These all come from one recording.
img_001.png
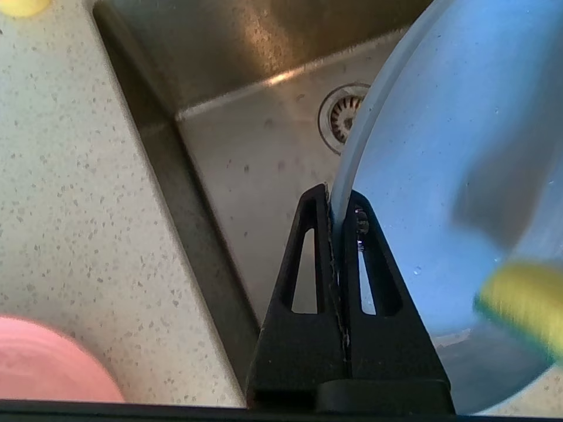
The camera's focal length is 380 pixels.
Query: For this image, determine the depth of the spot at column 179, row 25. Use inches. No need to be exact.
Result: 16 inches
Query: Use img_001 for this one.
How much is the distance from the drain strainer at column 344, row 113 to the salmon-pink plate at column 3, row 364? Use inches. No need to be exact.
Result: 18 inches
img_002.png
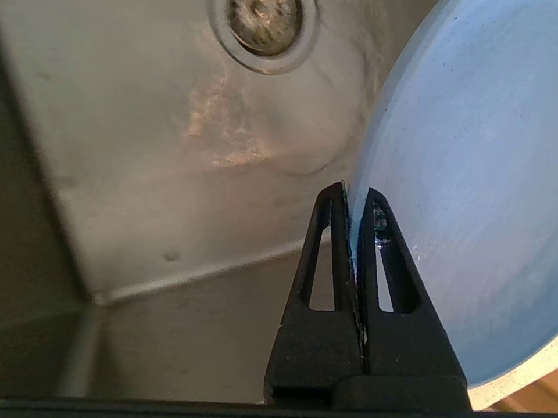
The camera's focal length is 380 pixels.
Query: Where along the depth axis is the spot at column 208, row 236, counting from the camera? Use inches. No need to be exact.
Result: 17 inches
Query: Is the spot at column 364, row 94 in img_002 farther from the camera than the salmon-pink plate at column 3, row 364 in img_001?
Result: yes
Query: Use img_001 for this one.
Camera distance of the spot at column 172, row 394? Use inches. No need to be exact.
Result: 10 inches
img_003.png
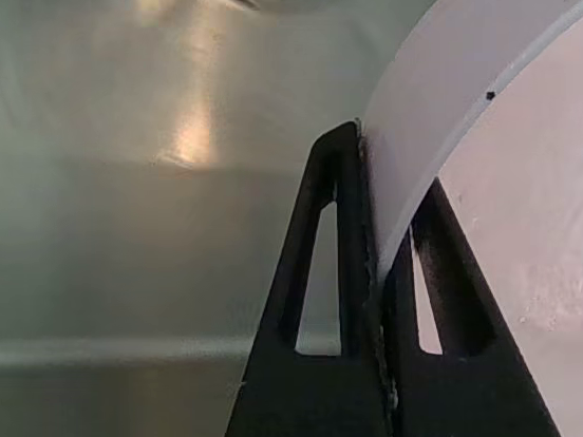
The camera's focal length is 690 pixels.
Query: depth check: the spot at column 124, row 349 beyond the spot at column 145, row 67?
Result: yes
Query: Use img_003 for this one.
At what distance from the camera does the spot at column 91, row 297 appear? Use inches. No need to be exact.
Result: 15 inches
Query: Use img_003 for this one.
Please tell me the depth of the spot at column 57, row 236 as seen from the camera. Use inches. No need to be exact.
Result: 15 inches
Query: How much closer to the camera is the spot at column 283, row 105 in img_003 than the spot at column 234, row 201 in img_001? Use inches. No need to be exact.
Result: 4 inches
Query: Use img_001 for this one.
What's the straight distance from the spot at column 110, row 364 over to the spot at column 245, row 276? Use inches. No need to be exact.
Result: 9 inches
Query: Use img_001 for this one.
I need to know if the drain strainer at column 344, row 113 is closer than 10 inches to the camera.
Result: no
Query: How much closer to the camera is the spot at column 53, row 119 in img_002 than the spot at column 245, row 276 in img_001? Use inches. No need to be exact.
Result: 5 inches
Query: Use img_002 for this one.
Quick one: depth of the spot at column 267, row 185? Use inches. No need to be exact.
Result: 18 inches
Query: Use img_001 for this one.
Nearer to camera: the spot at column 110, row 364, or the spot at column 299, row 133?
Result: the spot at column 110, row 364
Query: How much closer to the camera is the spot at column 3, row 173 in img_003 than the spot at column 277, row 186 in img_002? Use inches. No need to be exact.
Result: 4 inches
